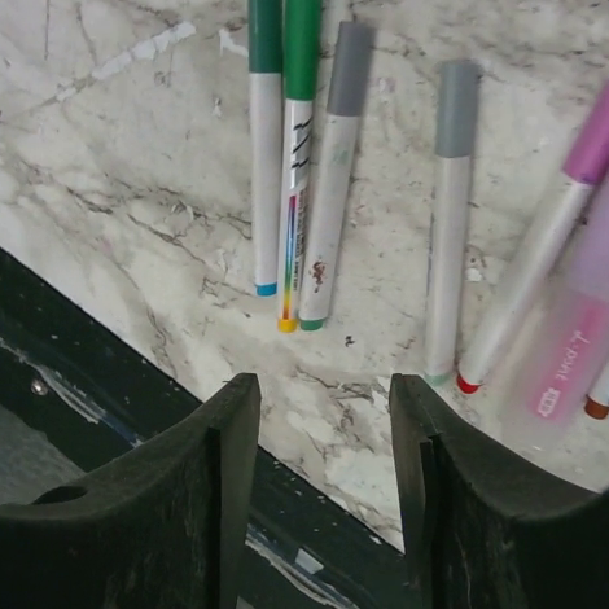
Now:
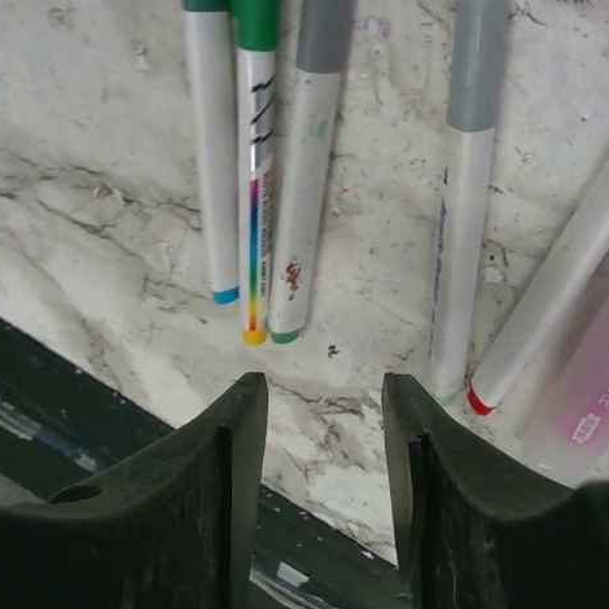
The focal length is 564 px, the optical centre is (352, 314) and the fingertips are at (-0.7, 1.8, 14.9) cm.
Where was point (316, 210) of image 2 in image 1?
[338, 221]
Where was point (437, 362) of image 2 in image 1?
[431, 347]
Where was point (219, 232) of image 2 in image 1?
[264, 236]
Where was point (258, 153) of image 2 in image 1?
[296, 175]
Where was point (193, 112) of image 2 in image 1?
[251, 145]
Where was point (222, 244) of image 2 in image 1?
[265, 245]
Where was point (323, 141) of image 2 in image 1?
[345, 167]
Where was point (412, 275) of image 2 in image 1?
[412, 275]
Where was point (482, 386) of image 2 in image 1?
[468, 371]
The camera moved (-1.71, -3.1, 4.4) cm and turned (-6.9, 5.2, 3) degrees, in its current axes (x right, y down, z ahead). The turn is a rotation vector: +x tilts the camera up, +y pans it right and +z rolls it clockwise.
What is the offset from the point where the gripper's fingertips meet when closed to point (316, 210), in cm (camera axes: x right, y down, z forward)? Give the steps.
In image 1: (338, 221)
Lens distortion: small
Corrected for the turn = (338, 221) rotated by (6.9, -5.2, -3) degrees = (279, 151)
Shift in y = 151 − 210 = -59 px
Pixels from centre = 151 − 314 = -163 px
Depth = (focal length × move down − pixels from centre × move ahead) ÷ shift = (564 × (-3.1) − (-163) × 4.4) ÷ (-59) = (-1748.4 − (-717.2)) ÷ (-59) = -1031.2 ÷ (-59) = 17.5 cm
Right of the camera = (x − centre x) × depth ÷ focal length = (316 − 352) × 17.5 ÷ 564 = -1.1 cm
Down from the camera = (y − centre y) × depth ÷ focal length = (210 − 314) × 17.5 ÷ 564 = -3.2 cm
Offset = (right, down, depth) − fingertips = (-1.1, -3.2, 17.5) − (-0.7, 1.8, 14.9) = (-0.4, -5.0, 2.6) cm
Between the fingers? no
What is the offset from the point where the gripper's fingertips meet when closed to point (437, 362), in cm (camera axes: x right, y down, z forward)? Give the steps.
In image 1: (431, 347)
Lens distortion: small
Corrected for the turn = (431, 347) rotated by (6.9, -5.2, -3) degrees = (379, 276)
Shift in y = 276 − 362 = -86 px
Pixels from centre = 276 − 314 = -38 px
Depth = (focal length × move down − pixels from centre × move ahead) ÷ shift = (564 × (-3.1) − (-38) × 4.4) ÷ (-86) = (-1748.4 − (-167.2)) ÷ (-86) = -1581.2 ÷ (-86) = 18.4 cm
Right of the camera = (x − centre x) × depth ÷ focal length = (437 − 352) × 18.4 ÷ 564 = 2.8 cm
Down from the camera = (y − centre y) × depth ÷ focal length = (362 − 314) × 18.4 ÷ 564 = 1.6 cm
Offset = (right, down, depth) − fingertips = (2.8, 1.6, 18.4) − (-0.7, 1.8, 14.9) = (3.5, -0.2, 3.5) cm
Between the fingers? no
